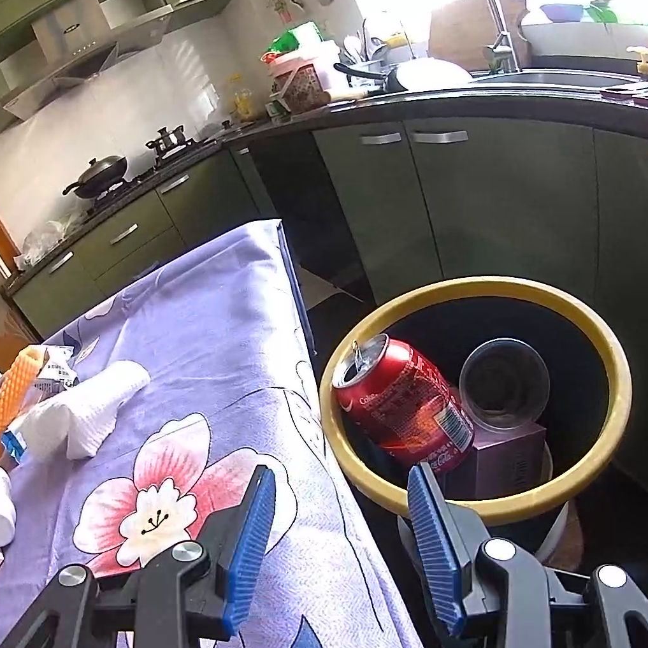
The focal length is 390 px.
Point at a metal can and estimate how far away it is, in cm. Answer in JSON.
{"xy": [384, 383], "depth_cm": 25.9}
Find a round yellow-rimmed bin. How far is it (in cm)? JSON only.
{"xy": [582, 354], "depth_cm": 26.4}
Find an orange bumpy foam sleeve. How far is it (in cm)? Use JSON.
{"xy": [23, 371], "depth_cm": 30.6}
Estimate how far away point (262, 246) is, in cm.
40.9
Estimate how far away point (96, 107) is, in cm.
148.0
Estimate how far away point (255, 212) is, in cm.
180.6
